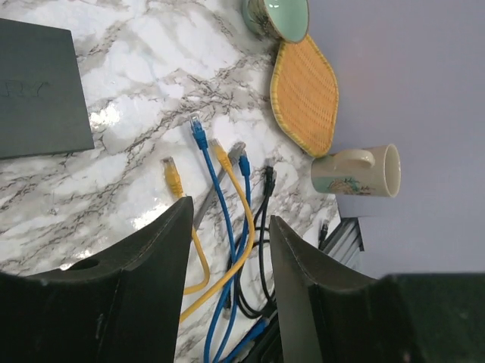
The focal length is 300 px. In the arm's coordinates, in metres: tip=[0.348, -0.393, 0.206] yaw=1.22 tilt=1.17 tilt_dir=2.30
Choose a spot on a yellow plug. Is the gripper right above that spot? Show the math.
Yellow plug: at (221, 155)
Going straight down, the gripper lands at: (88, 215)
Gap right in the picture ≈ 0.150 m
Gap up in the picture ≈ 0.072 m
Picture right, in the arm's axes = (cos(yaw), sin(yaw)) = (cos(1.22), sin(1.22)) = (0.344, 0.939)
Picture up, in the arm's axes = (-sin(yaw), cos(yaw)) = (-0.939, 0.344)
Move = gap right × picture right + gap up × picture up = 0.150 × (0.344, 0.939) + 0.072 × (-0.939, 0.344) = (-0.016, 0.166) m
Goal = tip + move = (0.348, -0.393) + (-0.016, 0.166) = (0.332, -0.227) m
Length of the move = √((-0.016)² + 0.166²) = 0.167 m
Lined up (within 0.02 m)? 0.167 ≥ 0.02, so no
